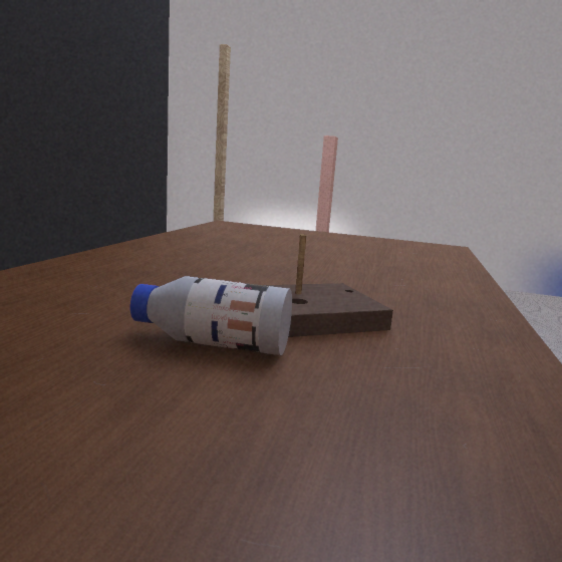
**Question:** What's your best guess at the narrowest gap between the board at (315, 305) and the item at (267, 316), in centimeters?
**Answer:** 1 cm

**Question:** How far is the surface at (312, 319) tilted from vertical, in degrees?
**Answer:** 2°

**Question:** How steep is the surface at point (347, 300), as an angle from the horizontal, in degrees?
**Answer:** 0°

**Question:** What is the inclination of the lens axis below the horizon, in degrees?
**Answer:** 14°

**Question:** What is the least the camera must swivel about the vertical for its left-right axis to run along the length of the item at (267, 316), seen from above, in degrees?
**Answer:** 11°

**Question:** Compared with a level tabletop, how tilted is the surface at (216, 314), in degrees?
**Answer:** 74°

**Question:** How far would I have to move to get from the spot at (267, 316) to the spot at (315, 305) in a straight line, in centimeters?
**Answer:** 10 cm

